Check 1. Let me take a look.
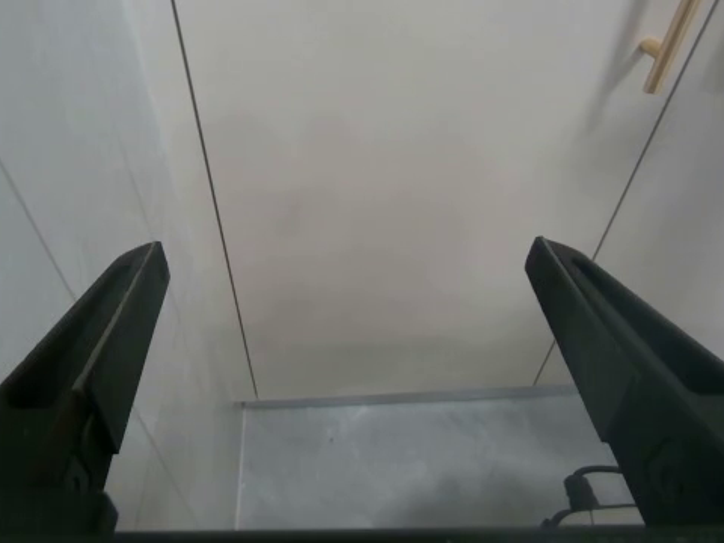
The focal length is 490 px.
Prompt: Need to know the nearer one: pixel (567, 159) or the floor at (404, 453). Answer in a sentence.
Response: Pixel (567, 159) sits closer.

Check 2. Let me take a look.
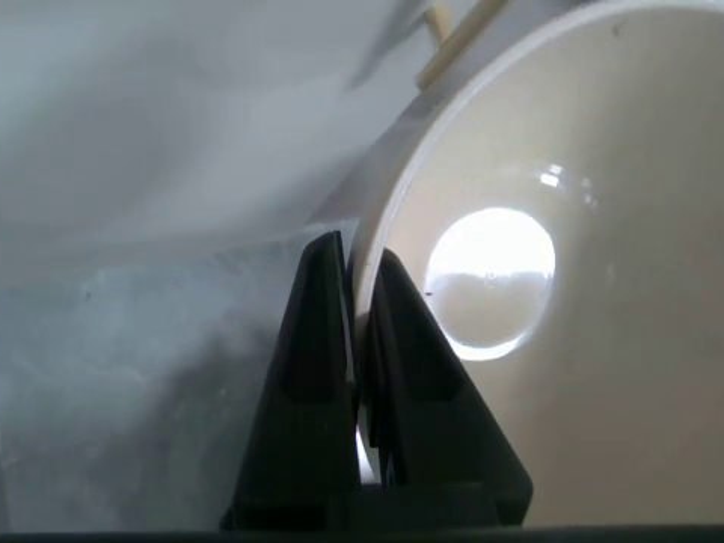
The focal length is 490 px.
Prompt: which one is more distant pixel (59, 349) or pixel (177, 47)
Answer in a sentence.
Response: I think pixel (59, 349).

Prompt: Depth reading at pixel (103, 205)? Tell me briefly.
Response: Somewhere near 41.3 cm.

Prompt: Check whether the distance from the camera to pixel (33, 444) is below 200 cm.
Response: yes

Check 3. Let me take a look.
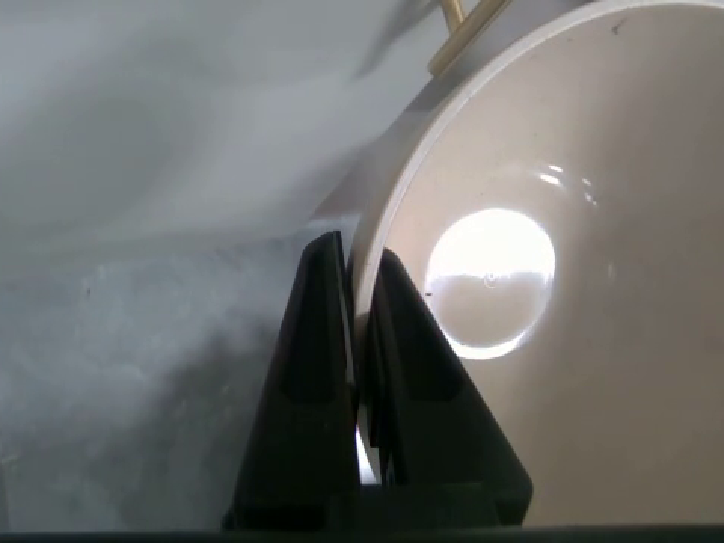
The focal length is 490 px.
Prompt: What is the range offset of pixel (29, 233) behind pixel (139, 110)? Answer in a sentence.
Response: Depth difference is 14.0 cm.

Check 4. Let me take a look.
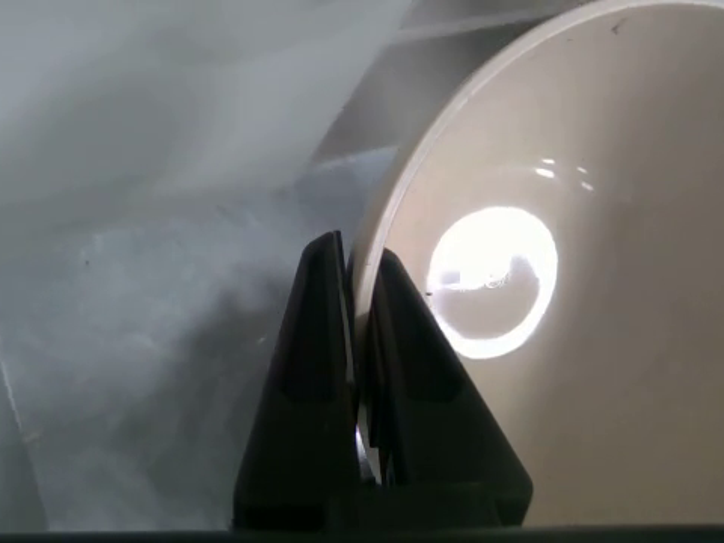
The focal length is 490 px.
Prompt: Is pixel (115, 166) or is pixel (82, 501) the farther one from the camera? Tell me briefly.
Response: Farther: pixel (82, 501)

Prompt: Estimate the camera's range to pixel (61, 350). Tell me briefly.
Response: Depth: 63.3 cm.

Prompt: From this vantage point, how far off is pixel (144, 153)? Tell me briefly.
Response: 38.2 cm or so.

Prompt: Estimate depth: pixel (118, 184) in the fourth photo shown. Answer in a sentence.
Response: Pixel (118, 184) in the fourth photo shown sits about 43.2 cm away.

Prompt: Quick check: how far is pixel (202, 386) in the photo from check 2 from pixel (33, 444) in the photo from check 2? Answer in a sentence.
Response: I'd say 23.9 cm.

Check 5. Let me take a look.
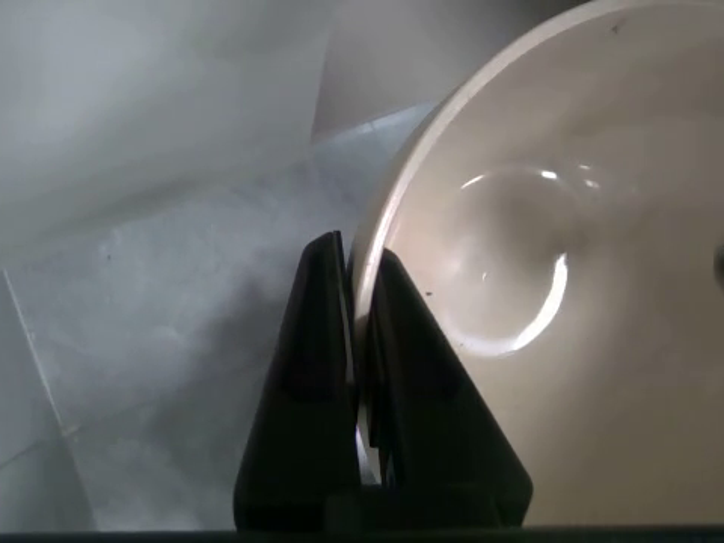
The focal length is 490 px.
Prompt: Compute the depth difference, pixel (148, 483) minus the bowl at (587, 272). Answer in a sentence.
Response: Depth difference is 47.1 cm.

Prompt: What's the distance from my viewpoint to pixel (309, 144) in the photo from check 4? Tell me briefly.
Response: Roughly 51.6 cm from the viewpoint.

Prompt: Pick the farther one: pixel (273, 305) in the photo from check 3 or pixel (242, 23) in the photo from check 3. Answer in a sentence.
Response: That's pixel (273, 305) in the photo from check 3.

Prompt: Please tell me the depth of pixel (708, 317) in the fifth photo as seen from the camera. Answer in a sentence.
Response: I'd say 17.9 cm.

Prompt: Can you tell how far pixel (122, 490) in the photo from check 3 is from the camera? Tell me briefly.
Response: Close to 66.1 cm.

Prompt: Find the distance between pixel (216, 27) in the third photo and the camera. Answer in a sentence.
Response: Pixel (216, 27) in the third photo sits about 24.1 cm away.

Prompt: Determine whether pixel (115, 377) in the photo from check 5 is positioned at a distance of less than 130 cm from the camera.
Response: yes

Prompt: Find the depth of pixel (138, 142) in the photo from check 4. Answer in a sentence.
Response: That's 35.8 cm.

